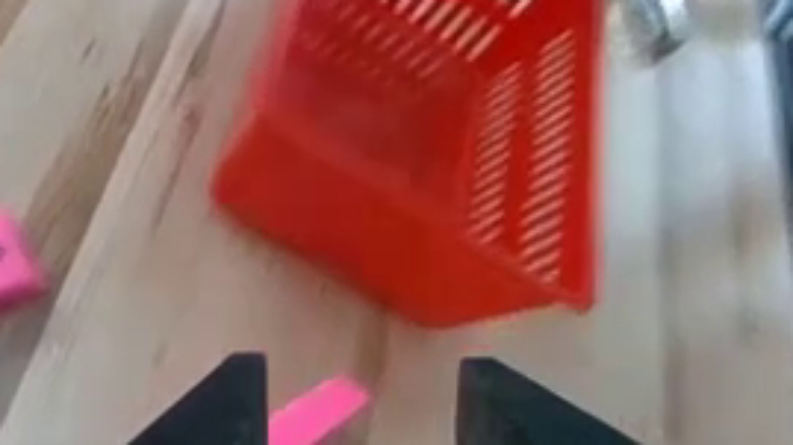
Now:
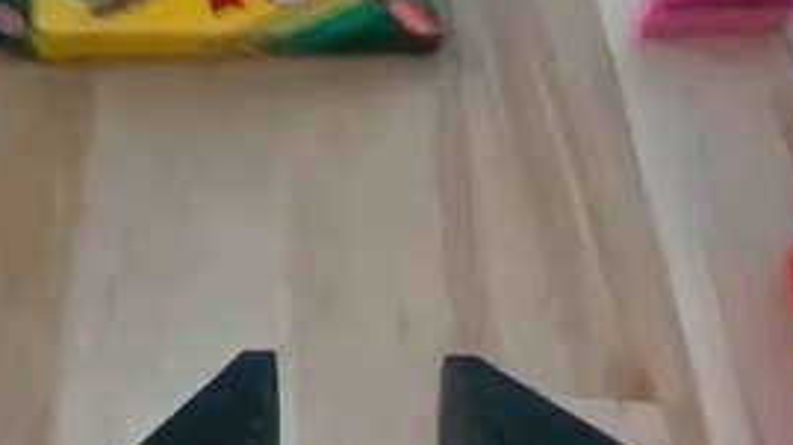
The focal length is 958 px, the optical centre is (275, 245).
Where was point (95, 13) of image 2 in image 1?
out of view
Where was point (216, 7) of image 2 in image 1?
out of view
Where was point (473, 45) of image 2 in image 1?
out of view
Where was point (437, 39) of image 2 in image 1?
out of view
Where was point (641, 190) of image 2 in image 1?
out of view
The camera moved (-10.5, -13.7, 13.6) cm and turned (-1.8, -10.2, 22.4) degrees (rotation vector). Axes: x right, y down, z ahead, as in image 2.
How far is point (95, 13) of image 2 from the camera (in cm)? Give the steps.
Same point in image 1: out of view, so can't triangulate
Depth ≈ 24.3 cm
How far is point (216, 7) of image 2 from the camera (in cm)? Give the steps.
Same point in image 1: out of view, so can't triangulate
Depth ≈ 25.2 cm
